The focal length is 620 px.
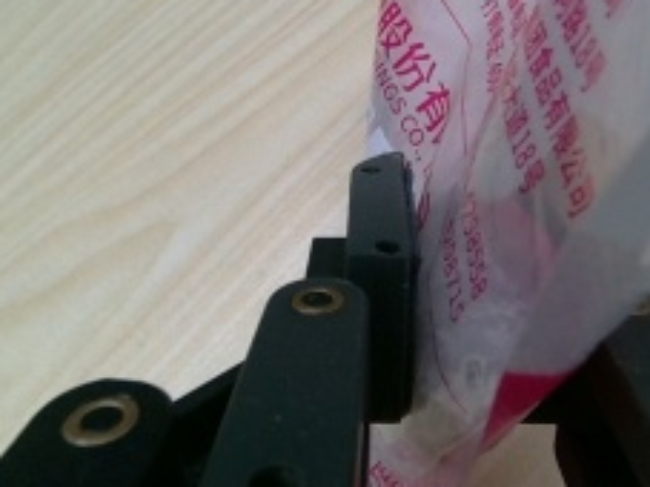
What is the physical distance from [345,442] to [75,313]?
0.136m

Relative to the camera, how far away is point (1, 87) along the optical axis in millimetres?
232

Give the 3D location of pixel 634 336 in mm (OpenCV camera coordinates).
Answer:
(34, 10, 66)

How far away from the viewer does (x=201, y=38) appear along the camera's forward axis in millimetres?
212

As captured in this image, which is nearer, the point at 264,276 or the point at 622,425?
the point at 622,425

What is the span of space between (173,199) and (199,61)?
5.4cm

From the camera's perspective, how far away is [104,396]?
2.59 inches

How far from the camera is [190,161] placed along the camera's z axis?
0.187m

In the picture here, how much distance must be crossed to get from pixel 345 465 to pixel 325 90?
0.146 meters

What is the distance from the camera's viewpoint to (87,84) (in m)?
0.218

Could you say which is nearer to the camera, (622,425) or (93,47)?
(622,425)

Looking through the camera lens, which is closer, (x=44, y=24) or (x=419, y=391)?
(x=419, y=391)

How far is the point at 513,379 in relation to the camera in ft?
0.214

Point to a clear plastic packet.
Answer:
[548,110]

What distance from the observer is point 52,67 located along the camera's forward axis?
22.9cm

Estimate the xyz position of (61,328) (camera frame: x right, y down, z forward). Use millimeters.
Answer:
(-68, 22, 173)

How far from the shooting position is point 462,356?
0.231 feet
